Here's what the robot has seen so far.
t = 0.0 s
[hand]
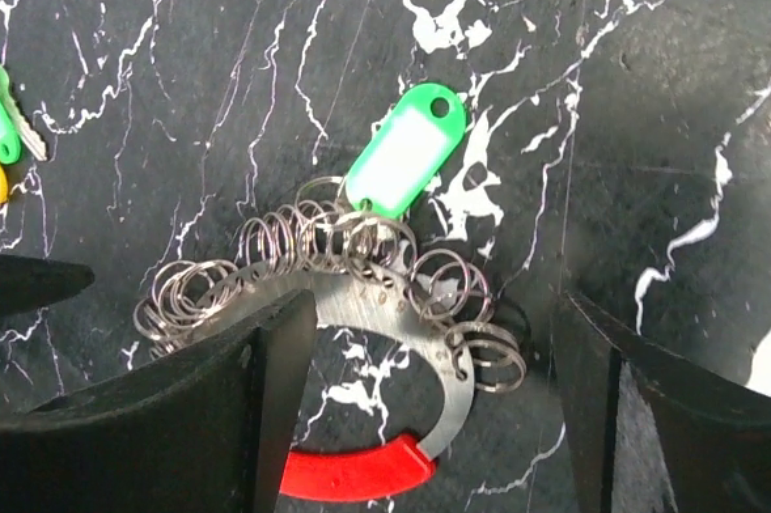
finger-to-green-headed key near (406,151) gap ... 5.1 centimetres.
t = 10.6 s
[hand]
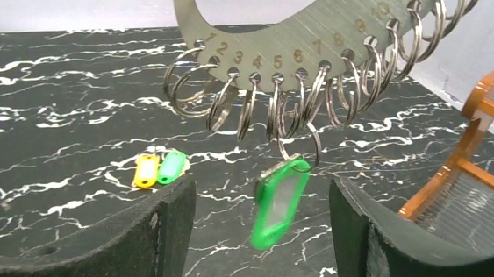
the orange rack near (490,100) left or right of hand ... Right.
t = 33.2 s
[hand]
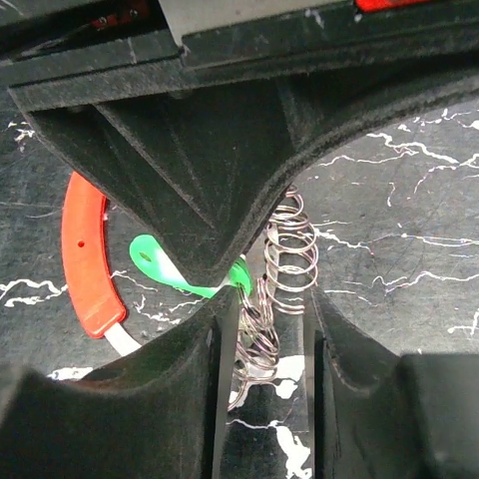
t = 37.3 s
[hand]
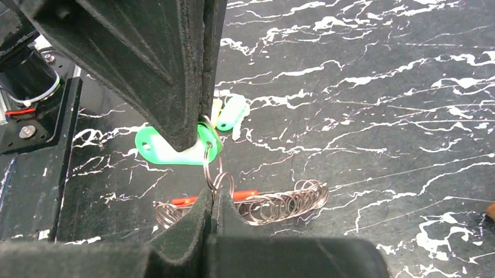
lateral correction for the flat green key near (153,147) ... Left.
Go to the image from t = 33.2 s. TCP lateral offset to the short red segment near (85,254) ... Left by 8.2 centimetres.
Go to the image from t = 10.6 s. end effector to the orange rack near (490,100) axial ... 15.3 centimetres.
